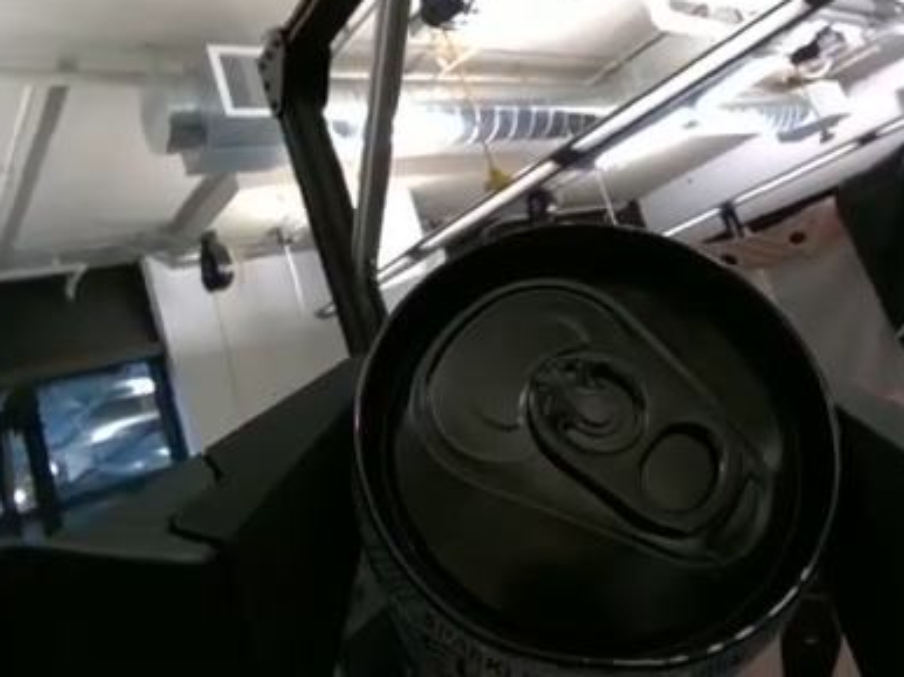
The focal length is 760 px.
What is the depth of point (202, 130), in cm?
216.7
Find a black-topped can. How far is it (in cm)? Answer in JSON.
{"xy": [598, 446], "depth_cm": 8.9}
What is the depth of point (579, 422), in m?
0.090
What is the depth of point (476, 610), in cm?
8.1
